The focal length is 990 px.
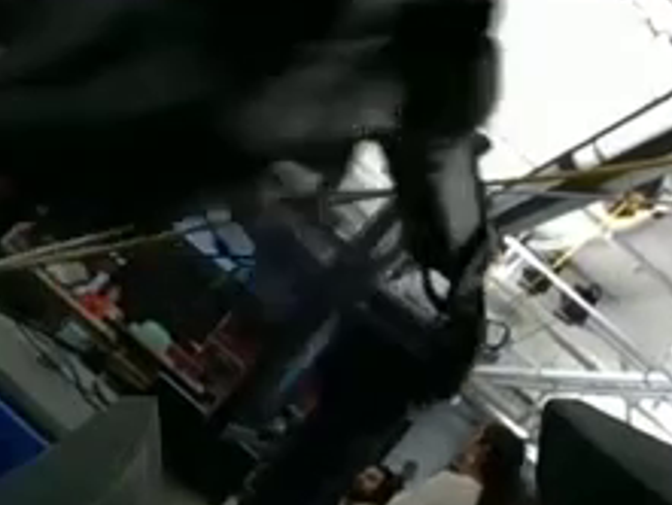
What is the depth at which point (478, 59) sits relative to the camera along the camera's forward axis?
0.369m

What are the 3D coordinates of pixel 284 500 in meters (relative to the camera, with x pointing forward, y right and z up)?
(0.625, -0.034, -0.158)

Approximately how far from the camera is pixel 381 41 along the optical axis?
343 millimetres

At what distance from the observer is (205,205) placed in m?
0.281

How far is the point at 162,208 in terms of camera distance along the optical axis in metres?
0.275

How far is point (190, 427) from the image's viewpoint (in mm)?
1265

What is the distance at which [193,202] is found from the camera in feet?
0.909

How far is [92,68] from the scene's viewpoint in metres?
0.272

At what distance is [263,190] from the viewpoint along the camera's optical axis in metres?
0.298

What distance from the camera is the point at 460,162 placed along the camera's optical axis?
16.79 inches

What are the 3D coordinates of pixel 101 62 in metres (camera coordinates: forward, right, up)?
(0.275, -0.067, 0.054)

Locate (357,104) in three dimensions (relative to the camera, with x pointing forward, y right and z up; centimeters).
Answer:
(33.8, 0.6, 5.0)
